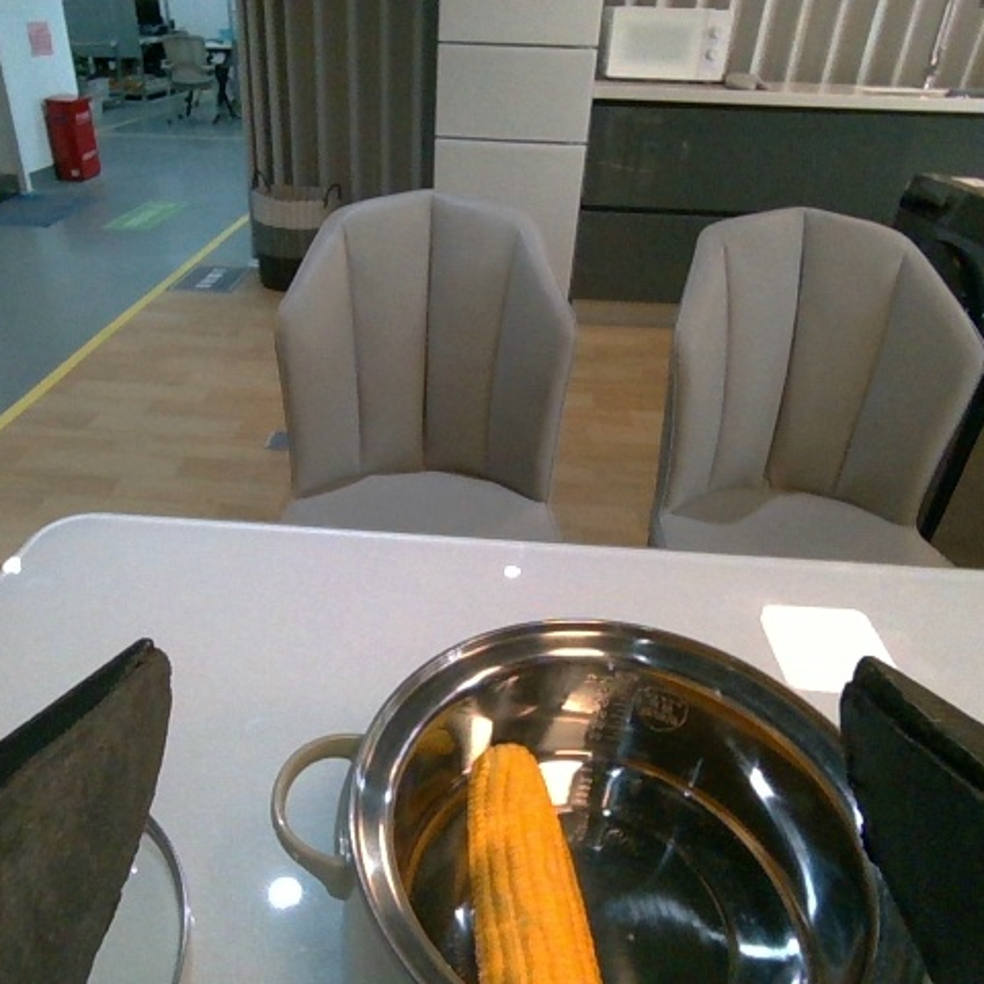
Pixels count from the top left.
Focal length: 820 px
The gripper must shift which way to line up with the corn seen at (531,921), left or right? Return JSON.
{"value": "right"}

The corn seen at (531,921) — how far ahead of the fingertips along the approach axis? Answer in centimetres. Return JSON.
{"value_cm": 11.5}

